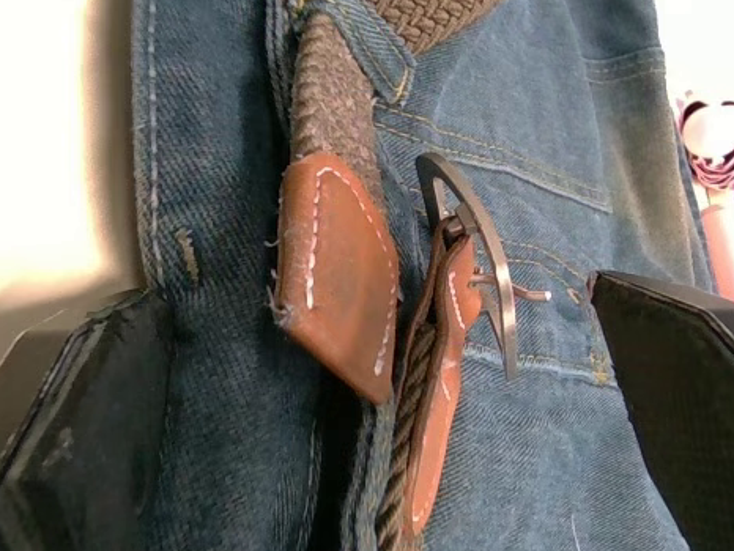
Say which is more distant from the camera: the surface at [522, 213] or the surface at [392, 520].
The surface at [522, 213]
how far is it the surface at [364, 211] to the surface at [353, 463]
1.5 inches
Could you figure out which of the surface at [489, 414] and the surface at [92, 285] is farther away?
The surface at [489, 414]
